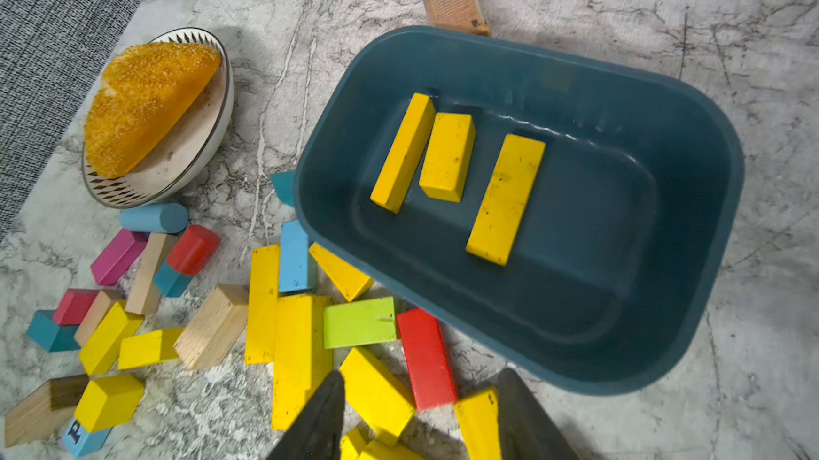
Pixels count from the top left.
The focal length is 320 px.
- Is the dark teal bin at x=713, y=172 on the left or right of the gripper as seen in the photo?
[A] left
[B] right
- B
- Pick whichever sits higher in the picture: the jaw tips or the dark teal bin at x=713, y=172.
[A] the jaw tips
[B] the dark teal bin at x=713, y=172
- B
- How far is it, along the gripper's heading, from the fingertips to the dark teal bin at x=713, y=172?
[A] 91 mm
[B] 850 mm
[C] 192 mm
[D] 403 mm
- A
